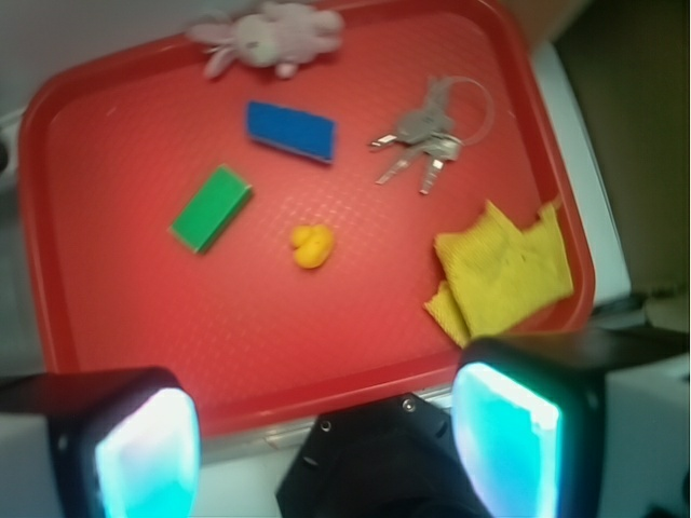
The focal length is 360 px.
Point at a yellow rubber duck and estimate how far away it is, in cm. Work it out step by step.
Pixel: (313, 242)
Opposite edges: (311, 226), (314, 268)
Size in pixels = √((314 - 311)² + (268 - 226)²) = 42 px
Actual size ≈ 2.8 cm
Distance = focal length × actual size / size in pixels = 360 × 2.8 / 42 = 24.0 cm
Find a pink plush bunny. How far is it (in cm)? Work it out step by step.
Pixel: (284, 37)
Opposite edges: (191, 39), (340, 39)
Size in pixels = 340 - 191 = 149 px
Actual size ≈ 11.3 cm
Distance = focal length × actual size / size in pixels = 360 × 11.3 / 149 = 27.3 cm
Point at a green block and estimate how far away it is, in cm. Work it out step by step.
Pixel: (219, 200)
Opposite edges: (183, 243), (238, 177)
Size in pixels = √((238 - 183)² + (243 - 177)²) = 86 px
Actual size ≈ 6.1 cm
Distance = focal length × actual size / size in pixels = 360 × 6.1 / 86 = 25.5 cm
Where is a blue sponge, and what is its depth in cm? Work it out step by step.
Pixel: (306, 134)
Opposite edges: (247, 117), (333, 142)
Size in pixels = √((333 - 247)² + (142 - 117)²) = 90 px
Actual size ≈ 6.6 cm
Distance = focal length × actual size / size in pixels = 360 × 6.6 / 90 = 26.4 cm
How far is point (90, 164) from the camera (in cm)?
26.8
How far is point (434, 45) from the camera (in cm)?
27.6
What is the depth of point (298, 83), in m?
0.273
